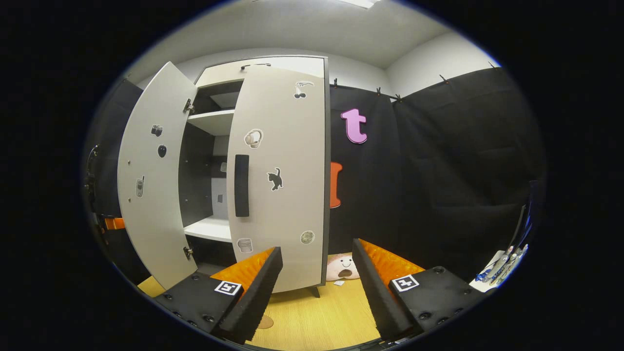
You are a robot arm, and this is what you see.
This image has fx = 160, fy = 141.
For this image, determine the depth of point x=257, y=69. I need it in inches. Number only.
15.0
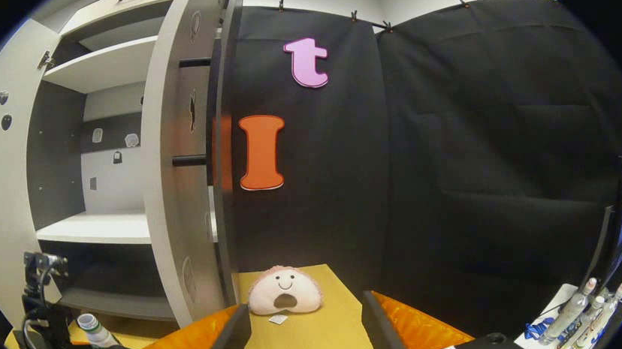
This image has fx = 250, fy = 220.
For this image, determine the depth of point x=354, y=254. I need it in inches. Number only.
38.3
